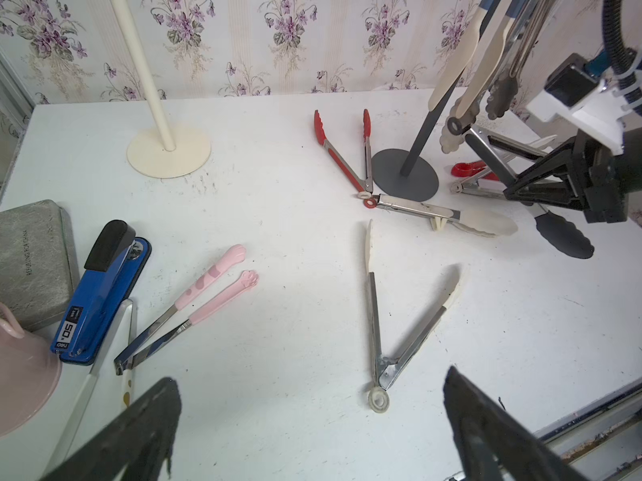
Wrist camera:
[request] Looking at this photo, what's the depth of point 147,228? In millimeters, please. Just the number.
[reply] 391
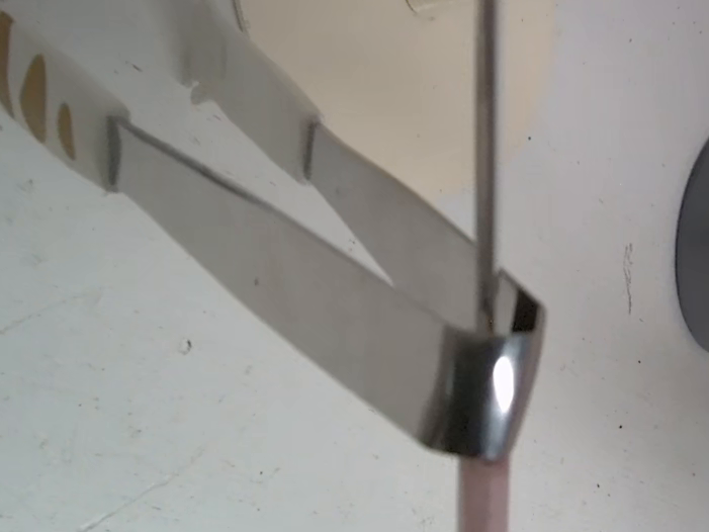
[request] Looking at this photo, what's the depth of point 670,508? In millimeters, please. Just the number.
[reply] 387
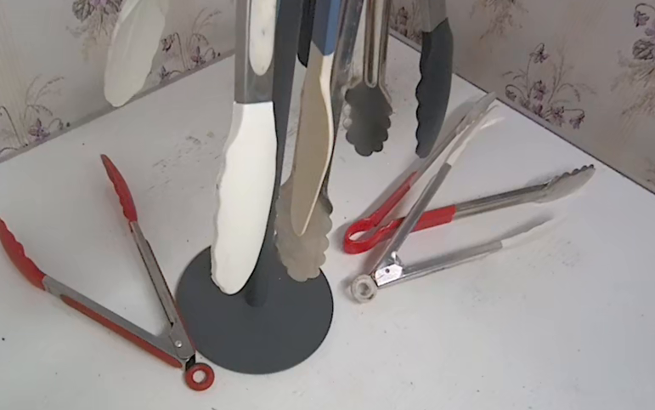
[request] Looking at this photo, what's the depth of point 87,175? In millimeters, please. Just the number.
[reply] 572
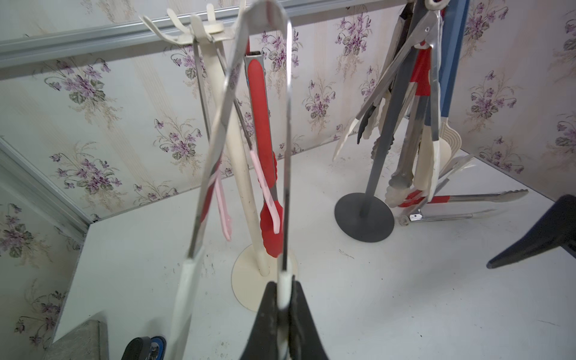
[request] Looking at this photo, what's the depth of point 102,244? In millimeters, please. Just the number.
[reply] 501
